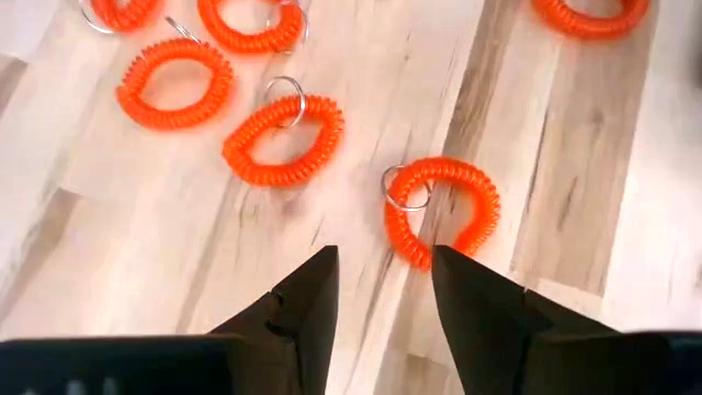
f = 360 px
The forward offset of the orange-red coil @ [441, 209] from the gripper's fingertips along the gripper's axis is 0.06 metres.
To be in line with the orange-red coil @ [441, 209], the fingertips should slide 0.03 metres to the right.
